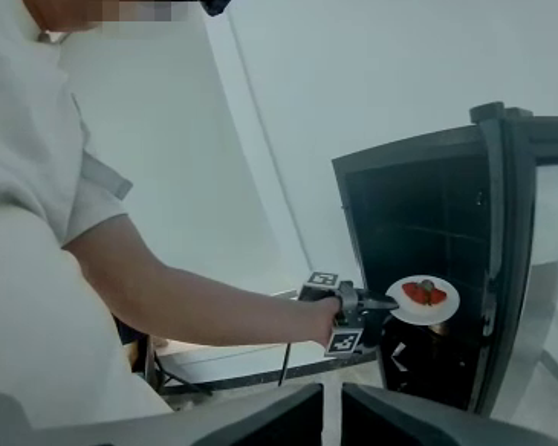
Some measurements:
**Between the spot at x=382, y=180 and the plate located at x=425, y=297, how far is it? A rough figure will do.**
approx 27 centimetres

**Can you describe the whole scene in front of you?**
A person in a light short-sleeved top reaches across the view, holding a hand-held gripper with black-and-white square markers on it. The gripper is at the edge of a white plate with red and green items on it, in front of a dark, open cabinet-like unit. Pale, plain walls fill much of the background, and dark gripper jaws show at the bottom edge.

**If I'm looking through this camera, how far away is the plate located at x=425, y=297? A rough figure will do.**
Roughly 38 centimetres.

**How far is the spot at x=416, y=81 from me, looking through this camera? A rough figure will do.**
Its depth is about 76 centimetres.

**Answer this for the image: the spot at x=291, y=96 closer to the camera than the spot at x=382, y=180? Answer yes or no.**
No.

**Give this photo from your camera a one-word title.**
Serving

